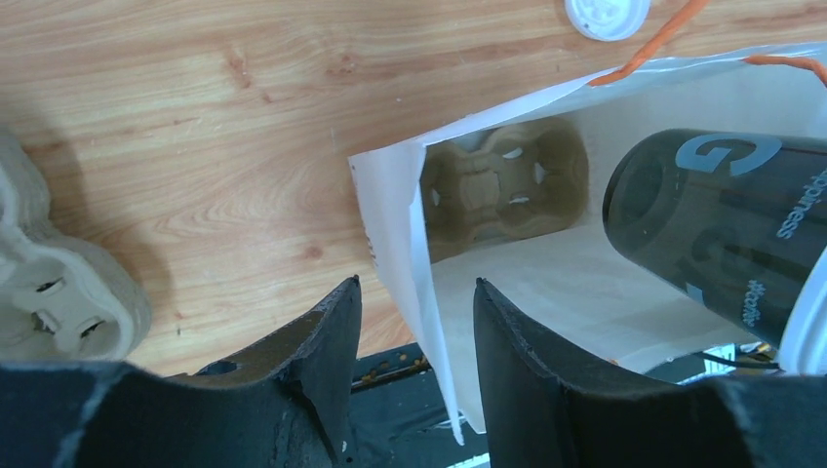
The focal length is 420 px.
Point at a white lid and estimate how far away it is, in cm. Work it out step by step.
Location: (604, 26)
Edges: (571, 20), (644, 20)
Apparent size = 644 − 571 = 73 px
Real size ≈ 7.6 cm
Distance = focal length × real size ÷ apparent size = 420 × 7.6 ÷ 73 = 43.7 cm
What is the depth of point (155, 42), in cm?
34.0
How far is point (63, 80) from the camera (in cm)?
32.9
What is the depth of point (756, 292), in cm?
14.0
